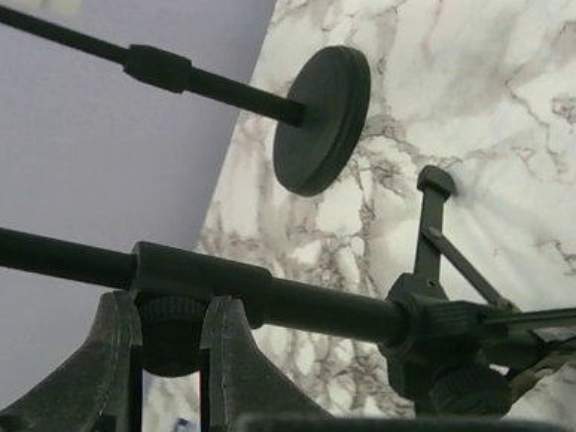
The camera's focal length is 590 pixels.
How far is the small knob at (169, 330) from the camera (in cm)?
14.8
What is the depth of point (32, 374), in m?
0.698
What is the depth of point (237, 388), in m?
0.087
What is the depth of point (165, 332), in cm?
14.5
